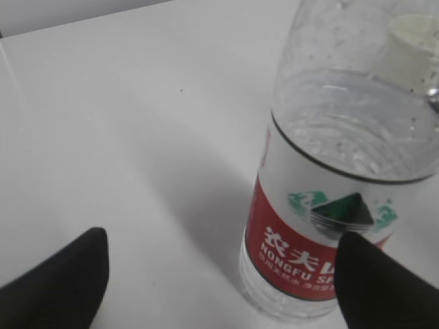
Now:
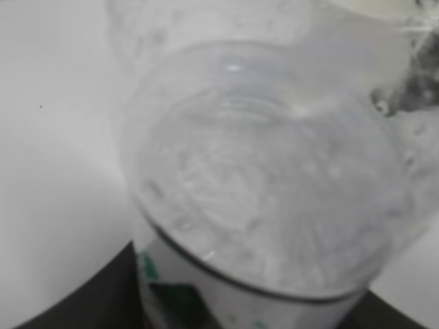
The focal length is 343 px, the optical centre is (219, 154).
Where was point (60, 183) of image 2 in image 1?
[198, 147]
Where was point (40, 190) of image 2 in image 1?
[186, 149]
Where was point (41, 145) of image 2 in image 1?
[184, 119]
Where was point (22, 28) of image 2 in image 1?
[162, 30]
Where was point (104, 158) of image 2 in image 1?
[227, 133]
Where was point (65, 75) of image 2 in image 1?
[196, 69]
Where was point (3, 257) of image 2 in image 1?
[167, 188]
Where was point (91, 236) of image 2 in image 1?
[221, 183]
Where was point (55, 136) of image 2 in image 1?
[193, 114]
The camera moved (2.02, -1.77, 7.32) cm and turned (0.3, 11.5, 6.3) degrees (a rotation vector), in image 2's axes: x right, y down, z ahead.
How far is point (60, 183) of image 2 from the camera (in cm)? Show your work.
Same point in image 1: (198, 147)
Lens distortion: small
With the camera's turn undone = (198, 147) rotated by (-0.3, -11.5, -6.3) degrees = (127, 155)
Parallax in x = 127 - 60 = 67 px
Pixels from centre = 127 - 219 = -92 px
Depth = (focal length × move right - pixels from centre × move ahead) / parallax = (343 × 2.02 - (-92) × 7.32) / 67 = (692.86 - (-673.44)) / 67 = 1366.3 / 67 = 20.4 cm
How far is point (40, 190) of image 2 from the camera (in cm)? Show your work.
Same point in image 1: (186, 149)
Lens distortion: small
With the camera's turn undone = (186, 149) rotated by (-0.3, -11.5, -6.3) degrees = (114, 158)
Parallax in x = 114 - 40 = 74 px
Pixels from centre = 114 - 219 = -105 px
Depth = (focal length × move right - pixels from centre × move ahead) / parallax = (343 × 2.02 - (-105) × 7.32) / 74 = (692.86 - (-768.6)) / 74 = 1461.46 / 74 = 19.7 cm
